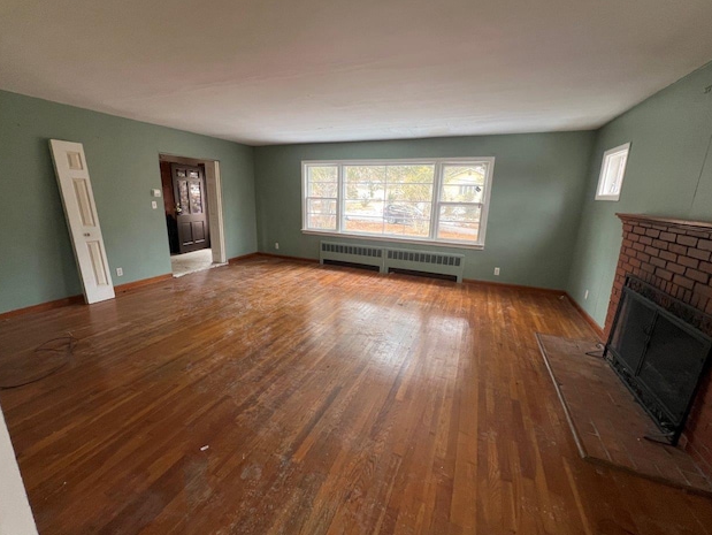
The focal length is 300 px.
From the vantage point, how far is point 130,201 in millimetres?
4270

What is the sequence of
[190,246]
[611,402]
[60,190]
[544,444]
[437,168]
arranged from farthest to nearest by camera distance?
[190,246]
[437,168]
[60,190]
[611,402]
[544,444]

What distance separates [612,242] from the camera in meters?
3.27

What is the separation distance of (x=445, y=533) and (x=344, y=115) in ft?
12.7

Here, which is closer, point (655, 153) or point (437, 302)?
point (655, 153)

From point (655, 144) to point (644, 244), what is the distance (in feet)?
3.12

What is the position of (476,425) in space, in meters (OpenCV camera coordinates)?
(0.79, 1.04, 1.99)

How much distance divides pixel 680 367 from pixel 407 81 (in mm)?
2807

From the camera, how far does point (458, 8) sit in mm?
1559

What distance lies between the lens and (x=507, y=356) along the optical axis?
9.40 ft

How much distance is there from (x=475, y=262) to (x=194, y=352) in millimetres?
4340

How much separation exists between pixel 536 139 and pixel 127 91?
5.16 metres

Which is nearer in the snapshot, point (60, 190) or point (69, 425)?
point (69, 425)

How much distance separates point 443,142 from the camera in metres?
4.95

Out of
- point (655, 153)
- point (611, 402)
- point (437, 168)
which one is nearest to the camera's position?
point (611, 402)

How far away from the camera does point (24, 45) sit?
6.46 ft

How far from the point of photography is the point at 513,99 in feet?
9.74

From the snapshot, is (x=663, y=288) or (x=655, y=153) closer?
(x=663, y=288)

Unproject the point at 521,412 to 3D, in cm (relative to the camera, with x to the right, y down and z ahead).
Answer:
(116, 101, 212)

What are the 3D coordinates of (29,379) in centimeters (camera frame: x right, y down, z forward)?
(-253, 86, 229)

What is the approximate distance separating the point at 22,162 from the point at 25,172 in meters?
0.10

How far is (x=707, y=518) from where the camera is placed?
1.48 metres

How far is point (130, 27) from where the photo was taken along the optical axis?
1.75 m
